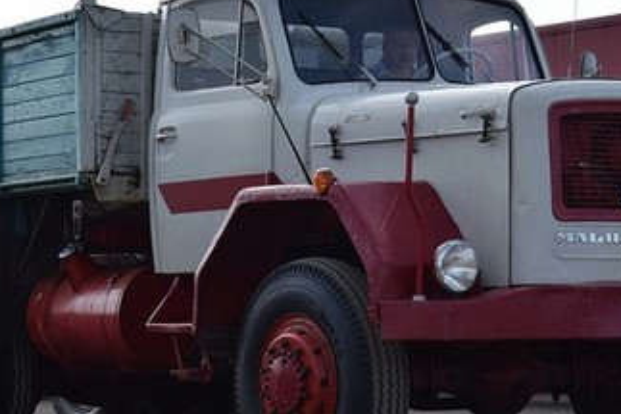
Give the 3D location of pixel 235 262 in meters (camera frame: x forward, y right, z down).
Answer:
(10.41, -0.40, 0.30)

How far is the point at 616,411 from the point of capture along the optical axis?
35.8 ft

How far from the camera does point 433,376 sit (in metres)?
9.94

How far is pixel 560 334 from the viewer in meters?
8.98

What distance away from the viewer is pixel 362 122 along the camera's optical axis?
32.7 feet

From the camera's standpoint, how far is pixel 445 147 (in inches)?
379

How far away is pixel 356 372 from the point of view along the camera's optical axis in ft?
30.2

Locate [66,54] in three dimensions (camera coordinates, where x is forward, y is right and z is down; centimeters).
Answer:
(1161, -145, -90)

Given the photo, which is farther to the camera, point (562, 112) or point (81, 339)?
point (81, 339)

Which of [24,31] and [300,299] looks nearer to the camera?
[300,299]

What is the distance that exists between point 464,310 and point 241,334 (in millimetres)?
1607

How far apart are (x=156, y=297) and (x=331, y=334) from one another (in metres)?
2.28

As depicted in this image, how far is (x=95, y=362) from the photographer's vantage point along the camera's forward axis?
12.1 metres

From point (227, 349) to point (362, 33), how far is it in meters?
1.88

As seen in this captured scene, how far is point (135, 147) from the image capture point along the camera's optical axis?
11488 millimetres

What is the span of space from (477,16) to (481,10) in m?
0.09

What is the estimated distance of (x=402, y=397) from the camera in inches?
366

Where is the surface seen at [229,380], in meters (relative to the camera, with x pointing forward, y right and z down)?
(13.21, -0.54, 1.17)

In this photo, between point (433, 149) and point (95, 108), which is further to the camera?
point (95, 108)

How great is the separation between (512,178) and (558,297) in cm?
66

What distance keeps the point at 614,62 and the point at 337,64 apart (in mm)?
7392
